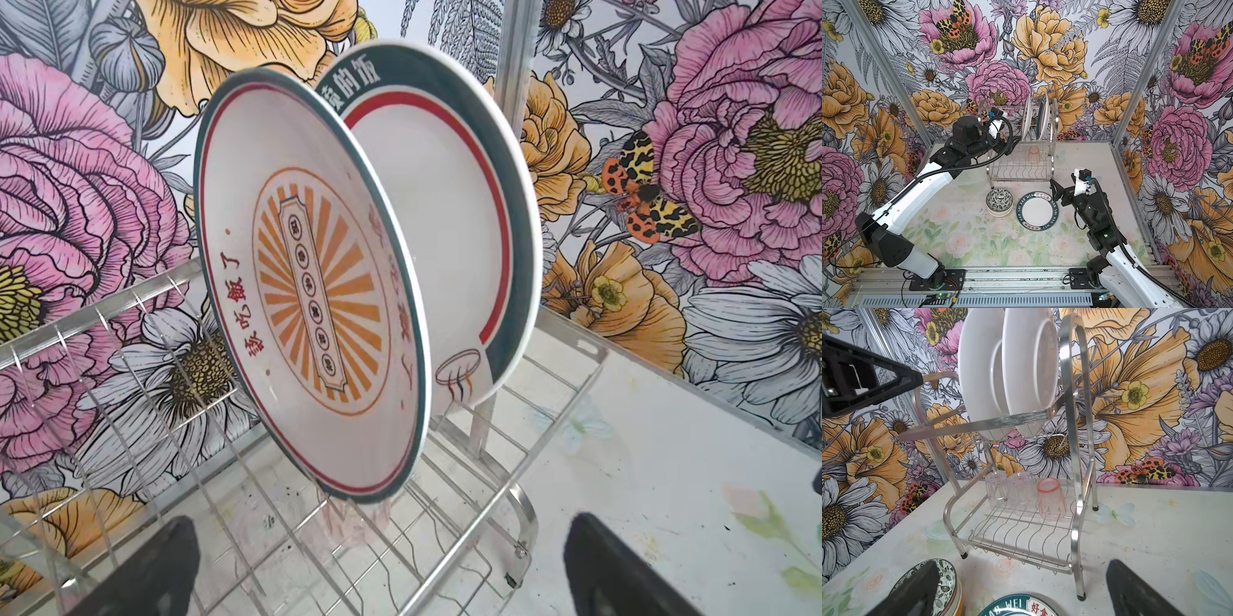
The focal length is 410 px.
### Which direction and how far sideways to align the fingertips with the sunburst plate located at (315, 286) in cm?
left by 3.3

### What is the vertical displacement of the sunburst plate located at (315, 286) from the gripper axis in the gripper's frame in cm?
up by 0.3

